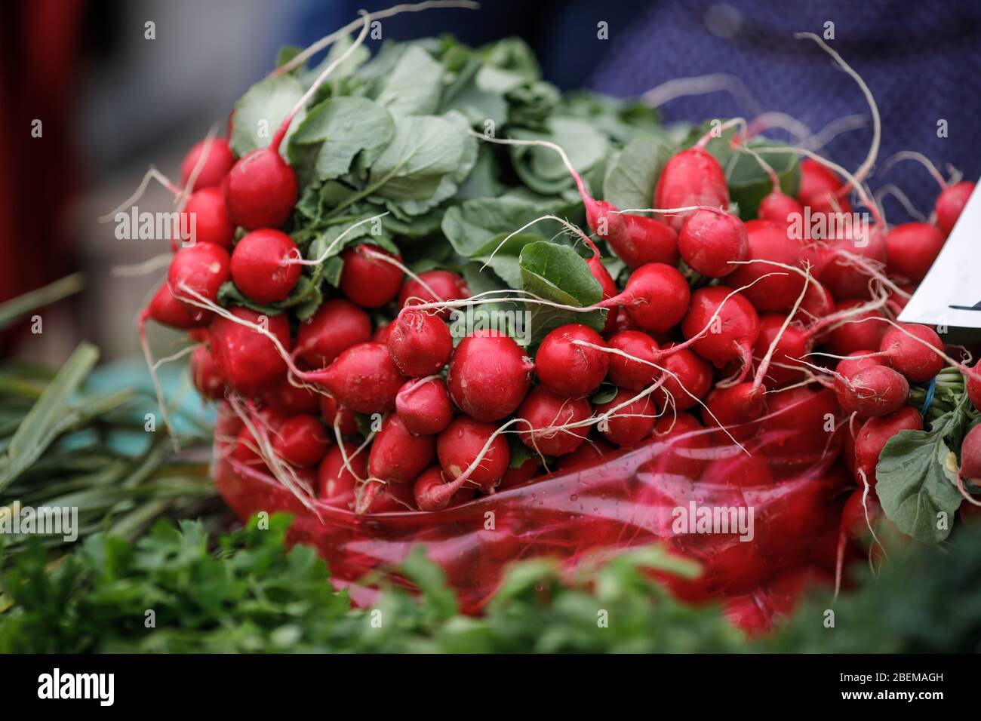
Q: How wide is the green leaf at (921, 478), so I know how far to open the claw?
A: 1.2 inches
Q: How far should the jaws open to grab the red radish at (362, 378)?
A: 1.1 inches
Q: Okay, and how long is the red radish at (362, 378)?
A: 1.5 inches
